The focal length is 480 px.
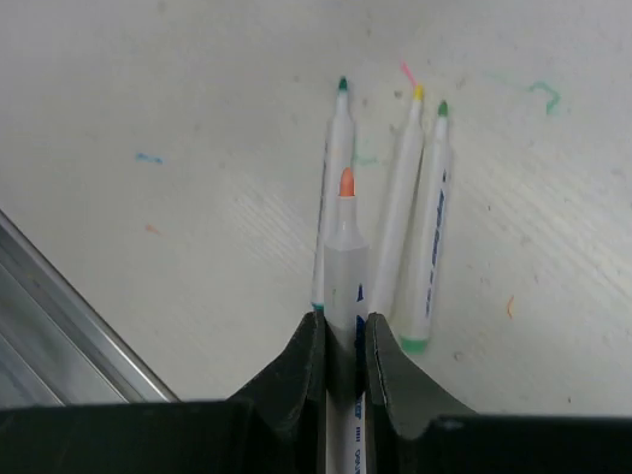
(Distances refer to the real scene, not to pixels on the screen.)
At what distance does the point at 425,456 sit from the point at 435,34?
210mm

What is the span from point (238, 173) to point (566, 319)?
16.7cm

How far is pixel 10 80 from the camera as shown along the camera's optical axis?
0.28m

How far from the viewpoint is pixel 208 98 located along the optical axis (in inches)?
9.65

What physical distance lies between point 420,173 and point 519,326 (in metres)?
0.08

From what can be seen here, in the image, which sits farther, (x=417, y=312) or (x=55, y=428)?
(x=417, y=312)

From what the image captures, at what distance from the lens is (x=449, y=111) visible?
21.2cm

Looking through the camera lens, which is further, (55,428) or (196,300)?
(196,300)

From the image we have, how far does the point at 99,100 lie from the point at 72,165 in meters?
0.04

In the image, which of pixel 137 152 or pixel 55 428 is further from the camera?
pixel 137 152

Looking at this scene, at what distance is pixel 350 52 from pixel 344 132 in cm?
4.0

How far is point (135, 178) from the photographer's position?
0.26 meters

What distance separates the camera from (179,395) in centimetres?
24.6

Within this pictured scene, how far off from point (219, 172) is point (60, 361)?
135 mm

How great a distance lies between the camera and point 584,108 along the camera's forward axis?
19.5cm

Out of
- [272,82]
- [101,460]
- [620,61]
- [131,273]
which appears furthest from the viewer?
[131,273]

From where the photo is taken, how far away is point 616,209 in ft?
0.63

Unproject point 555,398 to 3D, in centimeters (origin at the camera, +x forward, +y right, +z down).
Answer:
(19.6, 10.4, 7.0)

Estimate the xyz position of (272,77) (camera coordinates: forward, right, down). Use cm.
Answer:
(23.6, -2.1, -7.8)

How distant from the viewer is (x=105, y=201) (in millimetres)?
261

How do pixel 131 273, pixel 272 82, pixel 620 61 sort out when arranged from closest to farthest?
1. pixel 620 61
2. pixel 272 82
3. pixel 131 273

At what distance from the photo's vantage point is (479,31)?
0.683ft

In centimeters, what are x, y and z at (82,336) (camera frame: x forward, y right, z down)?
(26.0, -12.5, 5.3)
